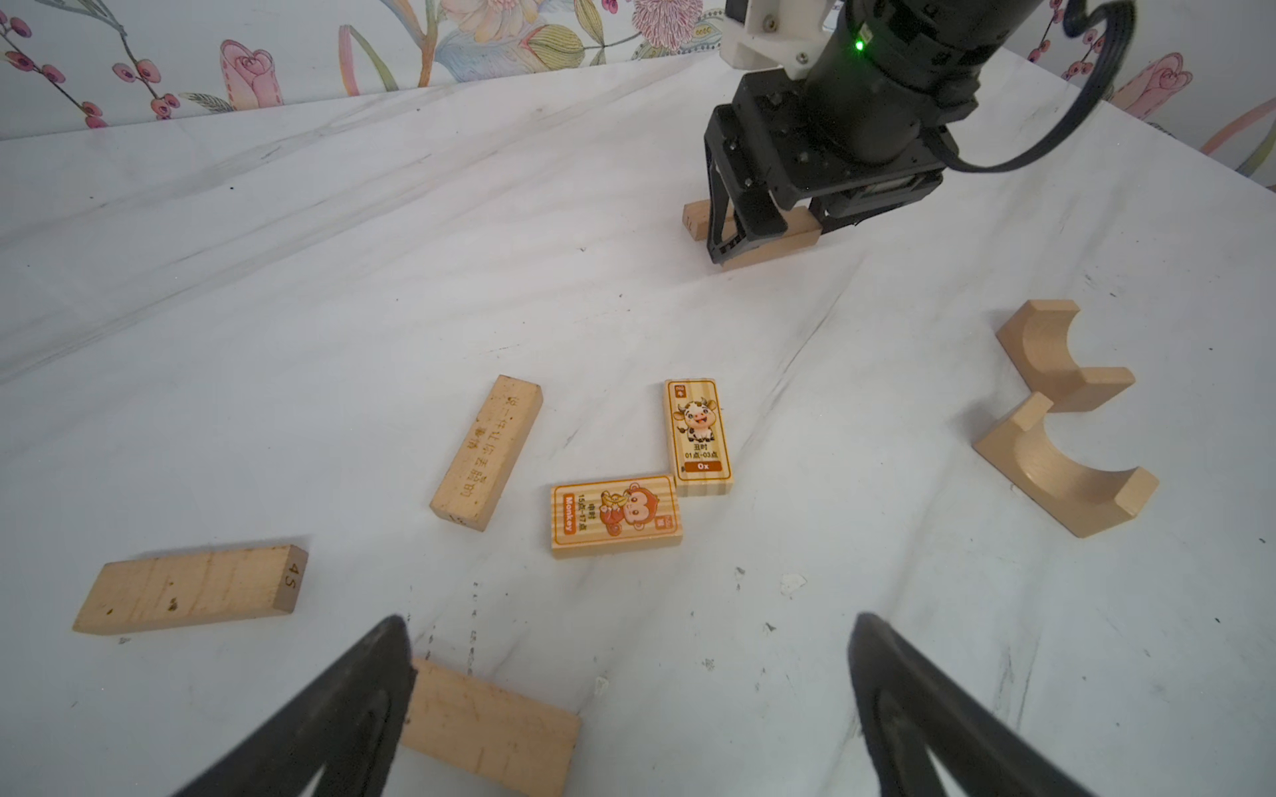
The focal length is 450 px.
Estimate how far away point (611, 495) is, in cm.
21.4
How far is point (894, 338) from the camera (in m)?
0.29
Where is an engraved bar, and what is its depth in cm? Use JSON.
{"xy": [486, 453], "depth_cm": 22.4}
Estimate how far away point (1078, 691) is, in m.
0.19
